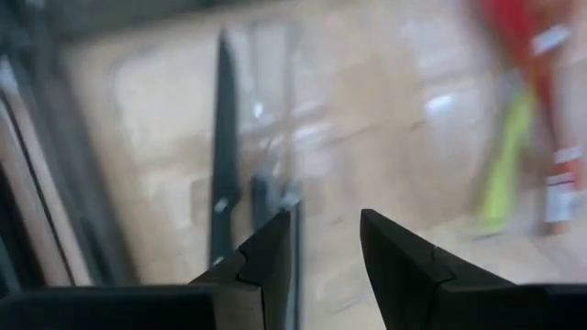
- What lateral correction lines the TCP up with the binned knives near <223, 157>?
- I'd say 2.4in left.
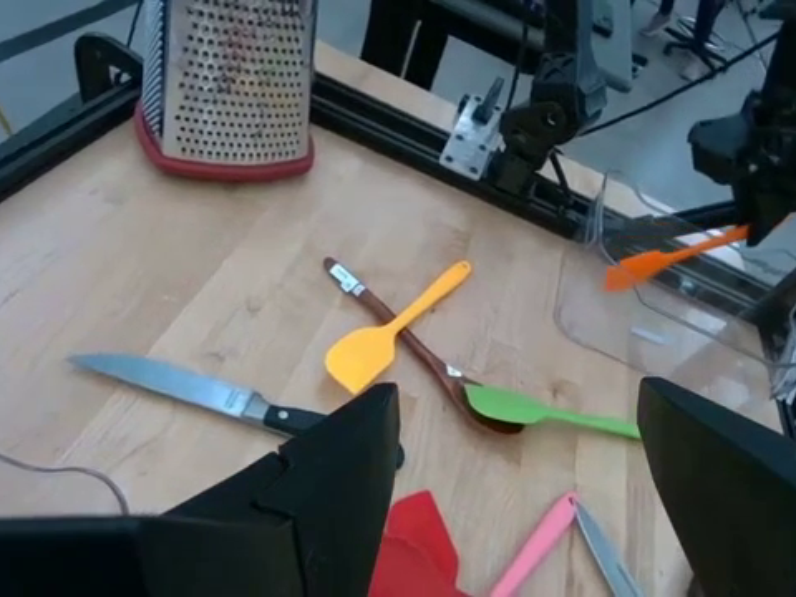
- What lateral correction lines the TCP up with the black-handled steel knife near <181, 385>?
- I'd say 7.8in left.
